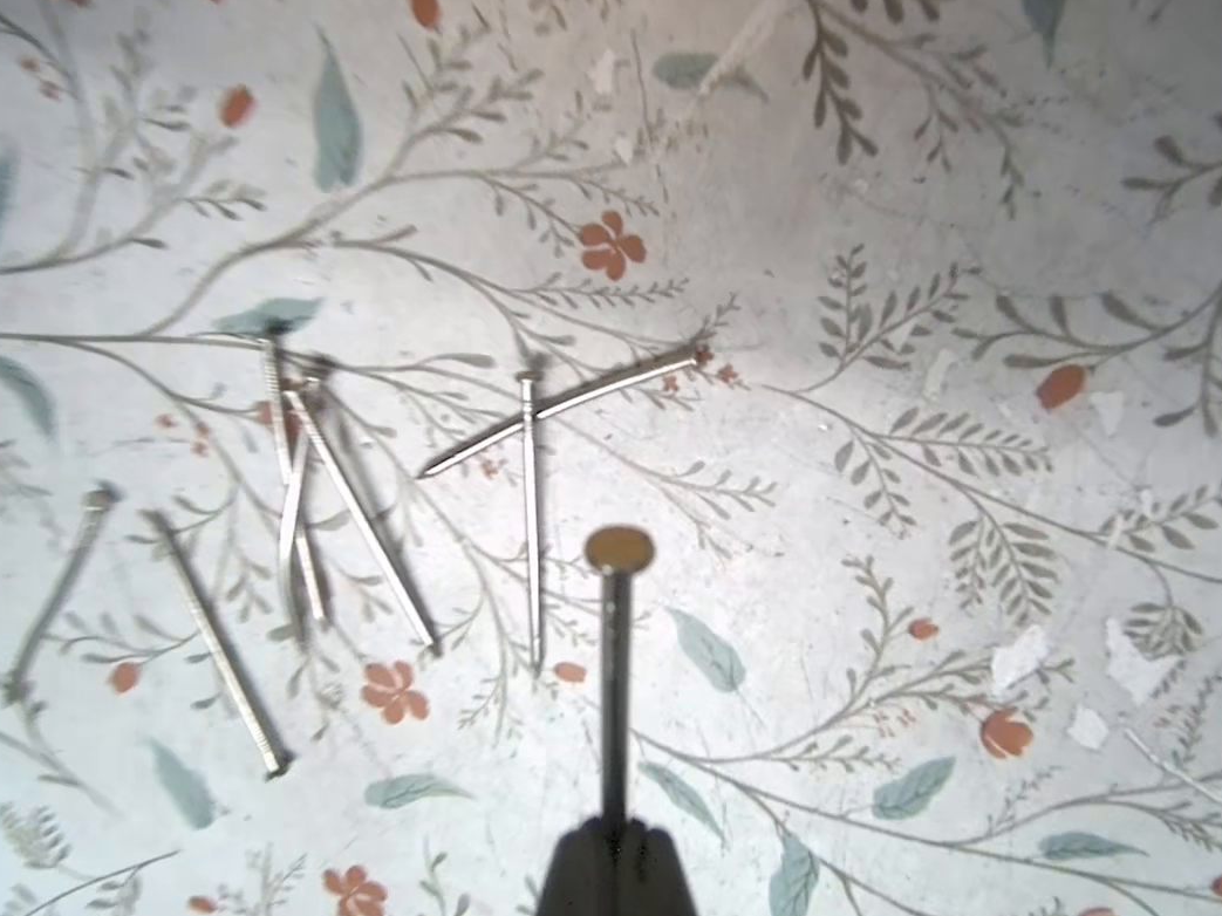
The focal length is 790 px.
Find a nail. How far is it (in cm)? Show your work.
Location: (202, 609)
Edges: (157, 511), (281, 774)
Span in the image = sqrt((281 - 157)^2 + (774 - 511)^2) = 291 px
Actual span ≈ 7.5 cm
Distance = focal length * actual span / span in the image = 790 * 7.5 / 291 = 20.4 cm
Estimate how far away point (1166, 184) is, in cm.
16.0
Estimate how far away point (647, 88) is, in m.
0.168
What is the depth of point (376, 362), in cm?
18.9
